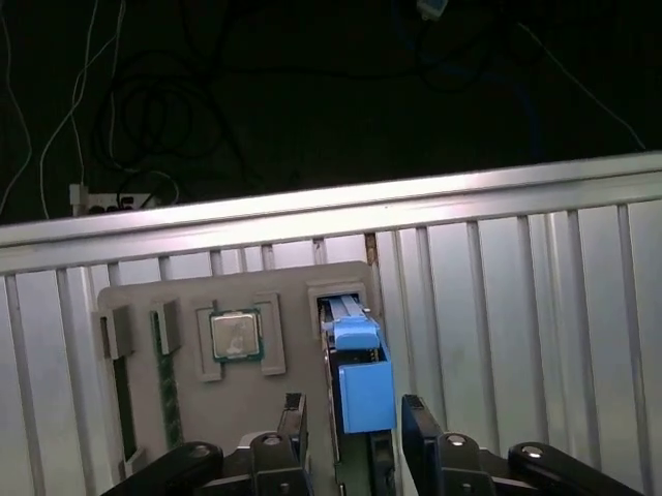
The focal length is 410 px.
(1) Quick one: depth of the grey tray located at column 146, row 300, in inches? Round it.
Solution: 12
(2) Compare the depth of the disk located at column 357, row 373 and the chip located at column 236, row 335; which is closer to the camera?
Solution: disk
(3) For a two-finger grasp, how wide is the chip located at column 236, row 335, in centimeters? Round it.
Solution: 4
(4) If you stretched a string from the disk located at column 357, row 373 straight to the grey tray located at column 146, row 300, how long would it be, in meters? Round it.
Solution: 0.21
